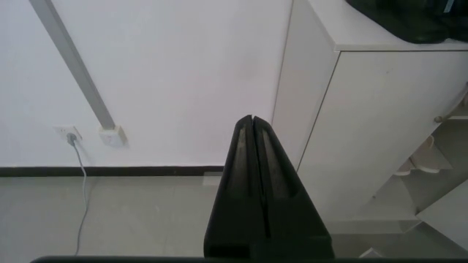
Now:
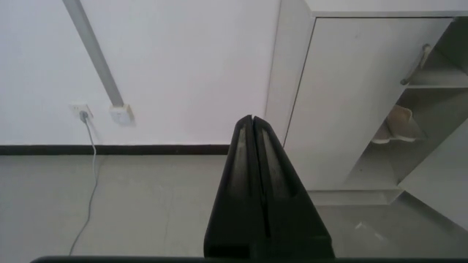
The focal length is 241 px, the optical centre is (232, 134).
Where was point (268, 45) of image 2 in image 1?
[274, 65]
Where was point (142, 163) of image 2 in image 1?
[136, 185]
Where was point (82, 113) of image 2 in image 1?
[69, 135]
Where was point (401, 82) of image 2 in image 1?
[436, 120]
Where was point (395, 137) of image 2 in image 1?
[417, 168]
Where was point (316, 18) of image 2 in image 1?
[341, 52]
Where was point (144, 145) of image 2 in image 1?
[138, 167]
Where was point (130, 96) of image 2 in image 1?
[121, 118]
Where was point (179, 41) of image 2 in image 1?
[174, 61]
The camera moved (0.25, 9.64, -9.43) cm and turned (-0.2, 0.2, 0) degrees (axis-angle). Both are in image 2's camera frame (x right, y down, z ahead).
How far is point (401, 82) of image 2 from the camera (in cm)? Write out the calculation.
Same point in image 1: (436, 120)
Lens distortion: small
With the camera's turn undone = (436, 120) rotated by (0.2, -0.2, 0) degrees = (435, 119)
Shift in y = 119 - 82 = 37 px
Pixels from centre = 119 - 134 = -15 px
Depth = (focal length * move down - pixels from centre * move ahead) / shift = (241 * 9.64 - (-15) * (-9.43)) / 37 = (2323.24 - 141.45) / 37 = 2181.79 / 37 = 59.0 cm
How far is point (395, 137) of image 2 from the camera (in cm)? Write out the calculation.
Same point in image 1: (417, 168)
Lens distortion: small
With the camera's turn undone = (417, 168) rotated by (0.2, -0.2, 0) degrees = (416, 167)
Shift in y = 167 - 137 = 30 px
Pixels from centre = 167 - 134 = 33 px
Depth = (focal length * move down - pixels from centre * move ahead) / shift = (241 * 9.64 - 33 * (-9.43)) / 30 = (2323.24 - (-311.19)) / 30 = 2634.43 / 30 = 87.8 cm
